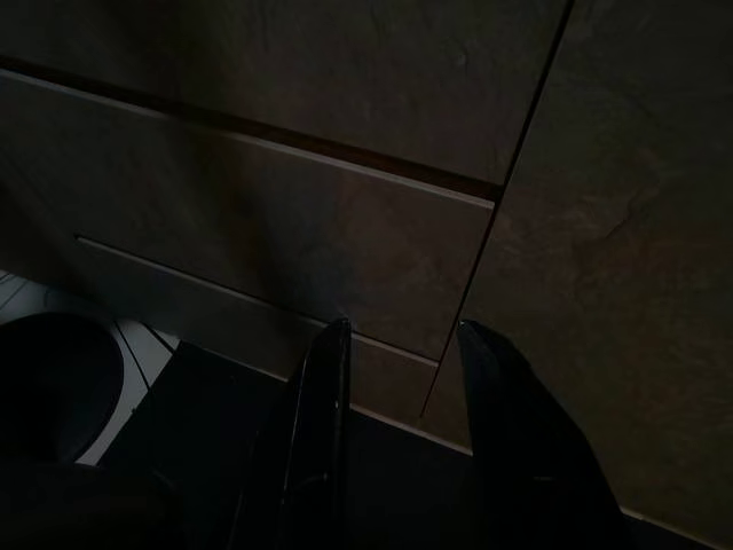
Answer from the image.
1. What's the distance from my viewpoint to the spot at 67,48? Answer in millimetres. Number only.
327
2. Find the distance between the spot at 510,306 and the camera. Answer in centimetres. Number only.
36.8
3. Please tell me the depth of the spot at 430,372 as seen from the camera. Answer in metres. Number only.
0.523
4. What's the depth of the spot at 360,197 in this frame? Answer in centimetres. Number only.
33.3
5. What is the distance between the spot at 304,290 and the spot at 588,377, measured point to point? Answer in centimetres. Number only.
27.9
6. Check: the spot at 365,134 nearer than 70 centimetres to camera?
yes
